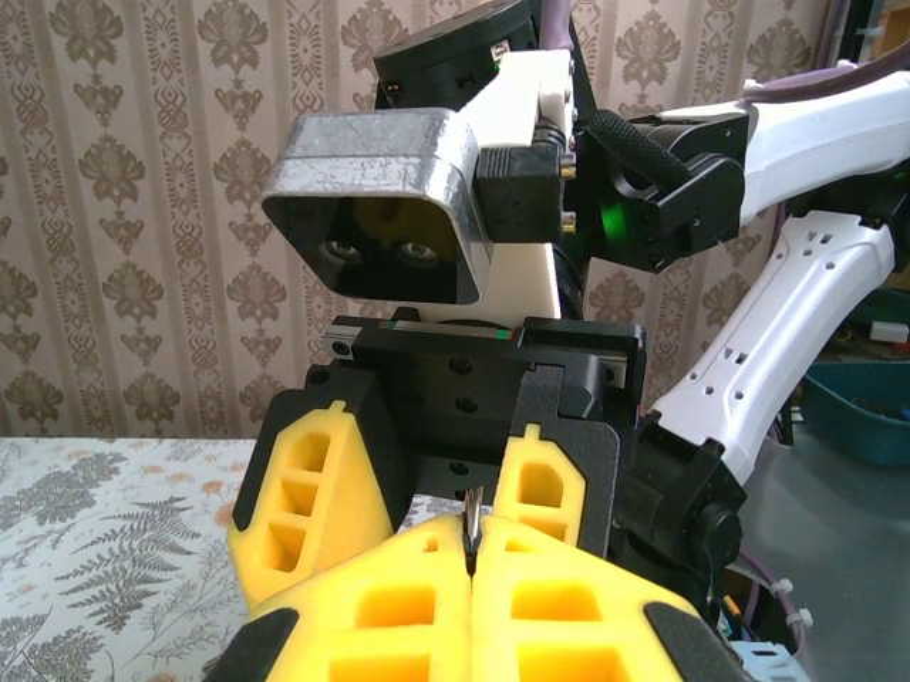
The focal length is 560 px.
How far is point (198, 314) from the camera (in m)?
0.643
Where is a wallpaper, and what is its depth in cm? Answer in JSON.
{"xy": [159, 311], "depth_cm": 64.0}
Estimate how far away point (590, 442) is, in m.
0.128
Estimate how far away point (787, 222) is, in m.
0.394
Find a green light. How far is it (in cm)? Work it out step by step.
Position in the image: (612, 213)
Edges: (611, 206), (616, 241)
Span in pixels = √((616 - 611)² + (241 - 206)²) = 35 px
Real span ≈ 1.5 cm
Depth = focal length · real span / span in pixels = 560 · 1.5 / 35 = 24.0 cm
